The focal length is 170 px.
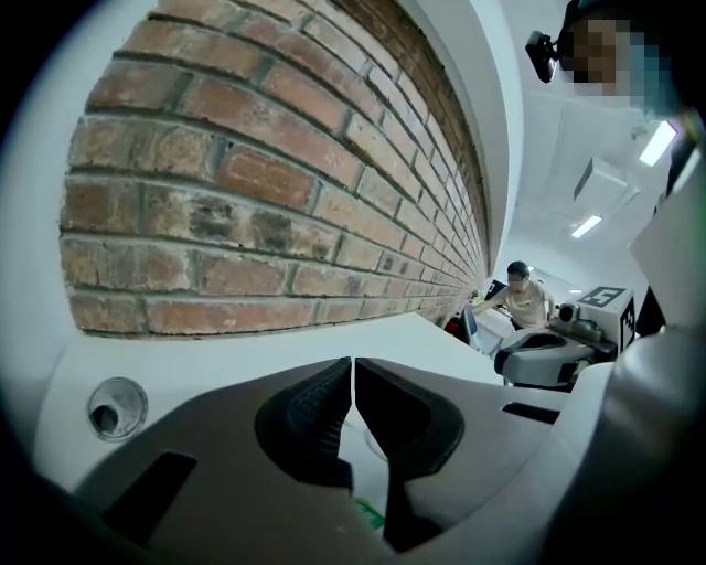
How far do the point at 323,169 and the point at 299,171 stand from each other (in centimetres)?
3.5

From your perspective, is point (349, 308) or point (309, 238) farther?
point (349, 308)

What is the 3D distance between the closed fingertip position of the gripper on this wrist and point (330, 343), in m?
0.190

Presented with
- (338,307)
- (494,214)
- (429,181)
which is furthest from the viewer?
(494,214)

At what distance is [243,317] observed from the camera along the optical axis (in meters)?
0.200

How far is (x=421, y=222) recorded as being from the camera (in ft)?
1.338

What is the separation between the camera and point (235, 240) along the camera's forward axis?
0.161 m

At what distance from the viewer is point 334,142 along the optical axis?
0.185m

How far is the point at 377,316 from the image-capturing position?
17.29 inches

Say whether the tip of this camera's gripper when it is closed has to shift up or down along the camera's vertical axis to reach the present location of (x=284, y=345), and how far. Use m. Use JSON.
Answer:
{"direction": "down", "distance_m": 0.047}

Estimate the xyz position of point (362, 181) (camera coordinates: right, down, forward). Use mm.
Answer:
(15, -153, 240)

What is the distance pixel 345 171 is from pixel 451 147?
411mm

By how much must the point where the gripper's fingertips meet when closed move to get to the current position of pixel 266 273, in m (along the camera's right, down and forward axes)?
(-0.119, -0.061, 0.091)

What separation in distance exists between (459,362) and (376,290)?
0.971ft

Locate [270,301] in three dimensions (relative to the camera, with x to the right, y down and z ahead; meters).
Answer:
(-0.115, 0.032, 0.221)

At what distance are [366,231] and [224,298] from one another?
24.1cm

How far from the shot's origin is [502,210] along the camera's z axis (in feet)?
2.462

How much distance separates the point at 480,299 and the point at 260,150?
2.448 meters

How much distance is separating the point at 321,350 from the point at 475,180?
0.903 metres

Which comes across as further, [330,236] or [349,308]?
[349,308]

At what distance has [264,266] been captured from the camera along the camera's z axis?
0.642 ft

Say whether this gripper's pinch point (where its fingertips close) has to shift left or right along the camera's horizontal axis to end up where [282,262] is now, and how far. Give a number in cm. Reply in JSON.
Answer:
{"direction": "left", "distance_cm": 10.0}

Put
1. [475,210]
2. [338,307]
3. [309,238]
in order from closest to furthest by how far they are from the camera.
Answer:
1. [309,238]
2. [338,307]
3. [475,210]

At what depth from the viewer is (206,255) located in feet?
0.477

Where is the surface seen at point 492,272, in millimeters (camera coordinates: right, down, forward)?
(2986, -151, 2971)

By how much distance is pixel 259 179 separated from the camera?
152 mm

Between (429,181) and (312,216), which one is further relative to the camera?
(429,181)
